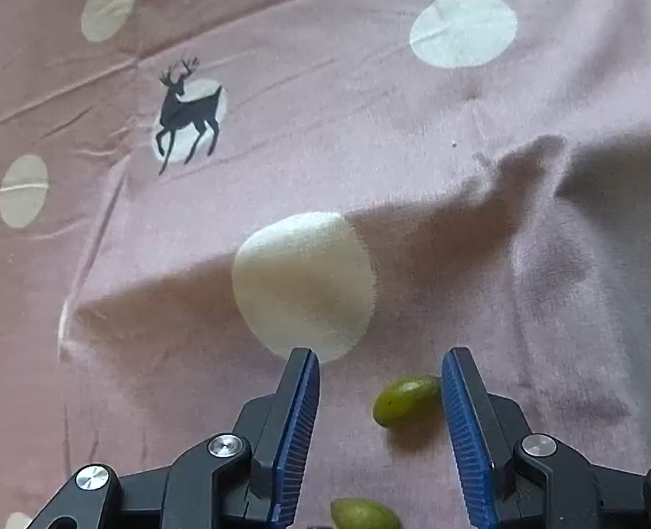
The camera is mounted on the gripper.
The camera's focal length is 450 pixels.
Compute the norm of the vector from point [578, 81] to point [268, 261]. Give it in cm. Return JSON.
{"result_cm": 17.6}

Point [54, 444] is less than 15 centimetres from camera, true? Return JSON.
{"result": false}

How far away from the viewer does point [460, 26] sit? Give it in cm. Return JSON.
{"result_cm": 23.7}

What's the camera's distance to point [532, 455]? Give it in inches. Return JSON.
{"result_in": 2.9}

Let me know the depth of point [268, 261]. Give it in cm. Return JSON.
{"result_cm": 20.0}

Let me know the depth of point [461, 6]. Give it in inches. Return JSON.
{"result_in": 9.5}

